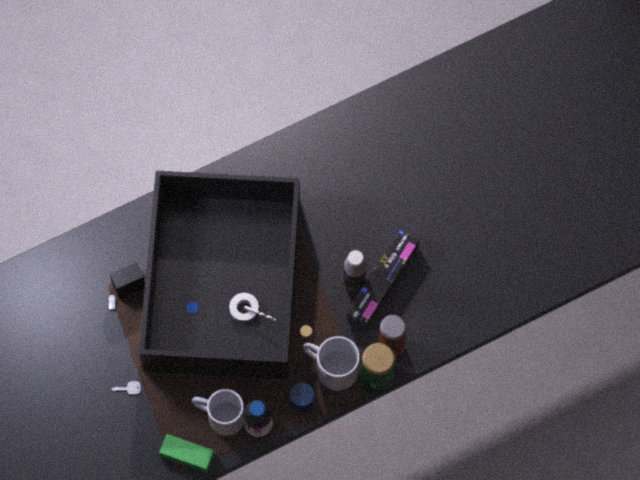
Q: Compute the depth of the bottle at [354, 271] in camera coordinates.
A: By my estimate, the bottle at [354, 271] is 4.66m from the camera.
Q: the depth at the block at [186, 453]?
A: The block at [186, 453] sits 4.61m from the camera.
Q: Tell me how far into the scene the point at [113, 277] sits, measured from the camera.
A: Seen from the camera, the point at [113, 277] lies at a depth of 4.70m.
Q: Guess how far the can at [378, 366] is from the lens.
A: The camera sees the can at [378, 366] at a depth of 4.58m.
